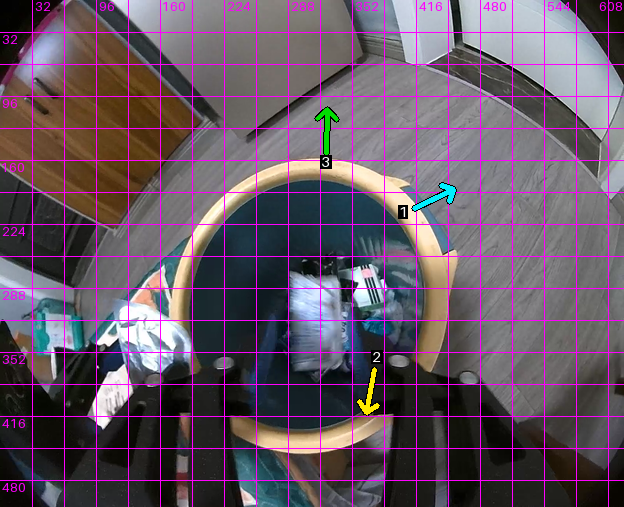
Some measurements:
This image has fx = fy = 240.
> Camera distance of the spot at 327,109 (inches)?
~24.5 inches
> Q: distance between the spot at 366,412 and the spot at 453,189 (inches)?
~17.9 inches
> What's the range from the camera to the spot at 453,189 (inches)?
~16.6 inches
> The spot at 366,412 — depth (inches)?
~5.4 inches
